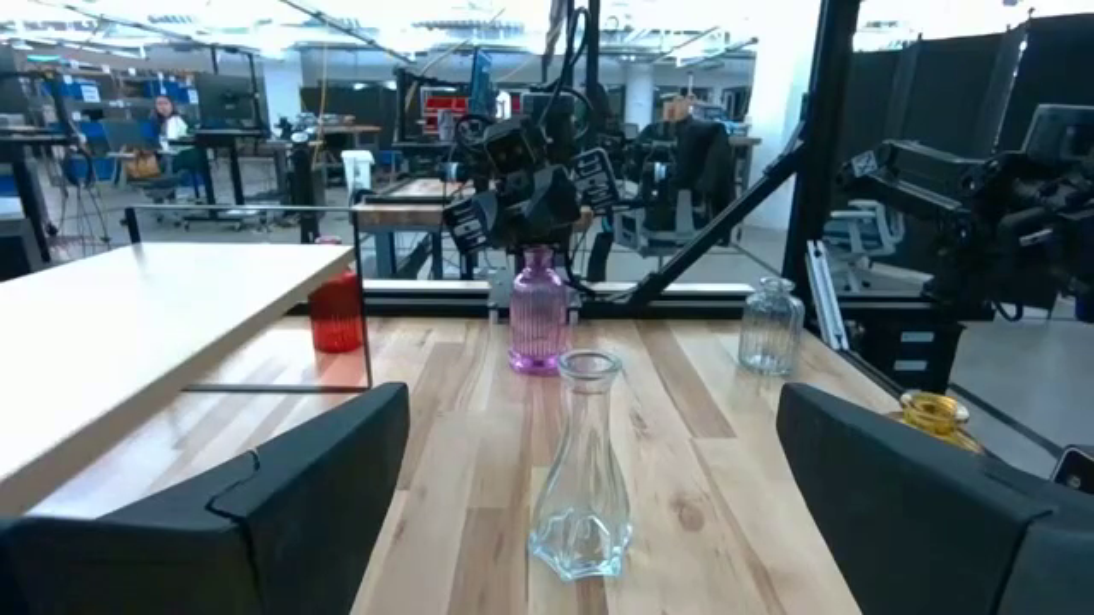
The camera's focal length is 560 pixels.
> Need to know how long the pink vase is before moving on. Measure in mm. Just the number.
135
> teleop here, will the pink vase fit between the pads at 100mm open?
yep
